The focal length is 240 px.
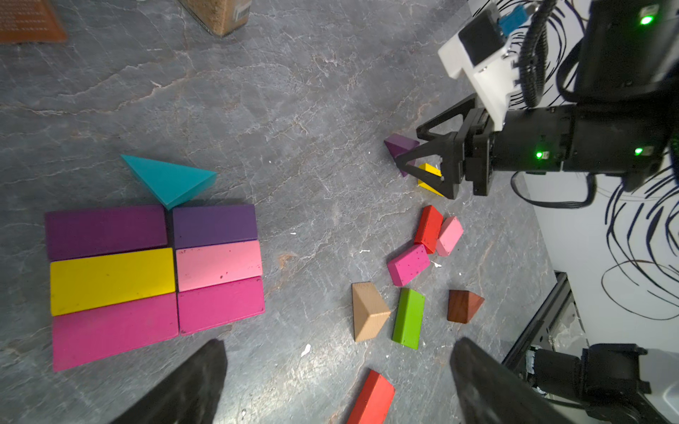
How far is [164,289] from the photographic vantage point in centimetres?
16.7

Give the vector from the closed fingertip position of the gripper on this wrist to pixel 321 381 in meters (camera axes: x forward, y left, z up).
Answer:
(0.133, 0.015, -0.100)

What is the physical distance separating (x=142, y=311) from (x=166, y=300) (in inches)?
0.55

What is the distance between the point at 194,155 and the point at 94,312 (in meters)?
0.123

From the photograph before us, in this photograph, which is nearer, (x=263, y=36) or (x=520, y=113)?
(x=520, y=113)

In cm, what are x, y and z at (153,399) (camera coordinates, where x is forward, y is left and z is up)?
(6.4, 5.0, -4.7)

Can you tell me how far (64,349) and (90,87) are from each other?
0.168m

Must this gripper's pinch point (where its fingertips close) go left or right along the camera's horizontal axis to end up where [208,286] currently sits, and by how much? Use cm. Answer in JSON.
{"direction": "left", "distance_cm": 9.8}

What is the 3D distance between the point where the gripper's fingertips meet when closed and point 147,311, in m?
0.143

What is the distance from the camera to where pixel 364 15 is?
14.30 inches

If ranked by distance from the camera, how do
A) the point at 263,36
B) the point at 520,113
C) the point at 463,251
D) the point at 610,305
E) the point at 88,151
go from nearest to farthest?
the point at 88,151 → the point at 520,113 → the point at 263,36 → the point at 463,251 → the point at 610,305

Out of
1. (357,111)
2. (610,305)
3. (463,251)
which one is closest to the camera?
(357,111)

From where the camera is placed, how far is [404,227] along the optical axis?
1.073 ft

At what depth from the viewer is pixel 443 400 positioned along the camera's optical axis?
1.009 ft

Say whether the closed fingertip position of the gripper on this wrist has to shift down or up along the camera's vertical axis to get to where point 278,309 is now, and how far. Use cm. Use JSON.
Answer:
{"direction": "down", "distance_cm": 3.2}

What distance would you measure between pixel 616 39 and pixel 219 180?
30.7 cm

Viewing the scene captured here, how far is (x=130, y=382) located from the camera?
160mm

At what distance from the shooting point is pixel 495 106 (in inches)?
8.70

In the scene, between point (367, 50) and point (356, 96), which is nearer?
point (356, 96)

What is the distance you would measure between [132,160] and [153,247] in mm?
57

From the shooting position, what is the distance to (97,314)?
0.483ft

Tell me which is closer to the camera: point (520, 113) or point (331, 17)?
point (520, 113)

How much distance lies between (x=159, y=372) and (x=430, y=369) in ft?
0.964

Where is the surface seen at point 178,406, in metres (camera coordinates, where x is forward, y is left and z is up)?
(0.068, 0.046, -0.052)

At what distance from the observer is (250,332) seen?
20.3cm

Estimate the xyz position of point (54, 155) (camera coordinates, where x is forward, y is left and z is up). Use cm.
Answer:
(16.0, 19.0, 3.7)

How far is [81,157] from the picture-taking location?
0.167 meters
